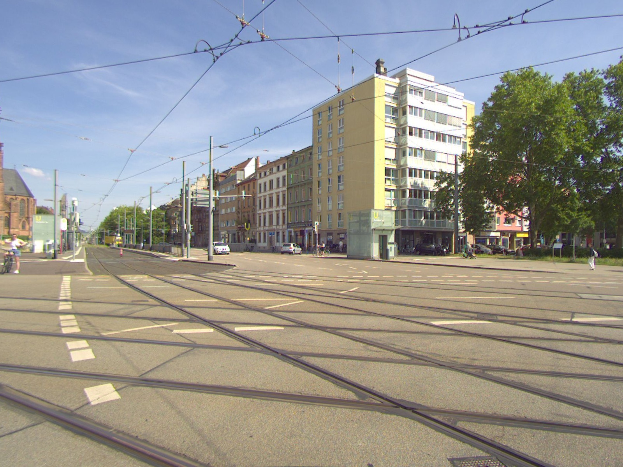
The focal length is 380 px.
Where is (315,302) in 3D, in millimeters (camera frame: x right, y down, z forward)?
(111, 1688, 9698)

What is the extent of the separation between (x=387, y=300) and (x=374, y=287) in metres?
2.71

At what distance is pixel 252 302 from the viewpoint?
9.56 meters

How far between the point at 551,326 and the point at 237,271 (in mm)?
15225

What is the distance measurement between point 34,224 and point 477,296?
47.6 metres

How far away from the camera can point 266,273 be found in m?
18.3

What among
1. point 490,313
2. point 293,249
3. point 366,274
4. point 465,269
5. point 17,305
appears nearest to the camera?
point 490,313

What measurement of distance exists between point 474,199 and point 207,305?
36.8 m

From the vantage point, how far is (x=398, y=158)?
2088 inches

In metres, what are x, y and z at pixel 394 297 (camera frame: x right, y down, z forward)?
(2.30, 1.70, 10.65)

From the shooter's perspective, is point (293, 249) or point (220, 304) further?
point (293, 249)

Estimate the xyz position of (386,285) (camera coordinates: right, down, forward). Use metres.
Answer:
(2.62, 1.75, 13.45)

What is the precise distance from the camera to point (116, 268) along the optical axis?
845 inches

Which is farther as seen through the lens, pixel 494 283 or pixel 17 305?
pixel 494 283

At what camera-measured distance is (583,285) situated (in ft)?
44.5

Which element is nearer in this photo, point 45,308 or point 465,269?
point 45,308

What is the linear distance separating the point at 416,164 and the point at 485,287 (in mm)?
42026

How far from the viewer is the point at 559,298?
35.0 feet

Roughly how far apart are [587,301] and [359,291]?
597 cm

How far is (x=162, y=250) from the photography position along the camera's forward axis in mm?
45918

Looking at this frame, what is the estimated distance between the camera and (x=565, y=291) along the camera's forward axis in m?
12.2

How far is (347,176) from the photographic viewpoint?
55.2 metres

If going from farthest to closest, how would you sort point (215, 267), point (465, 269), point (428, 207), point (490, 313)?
point (428, 207), point (215, 267), point (465, 269), point (490, 313)
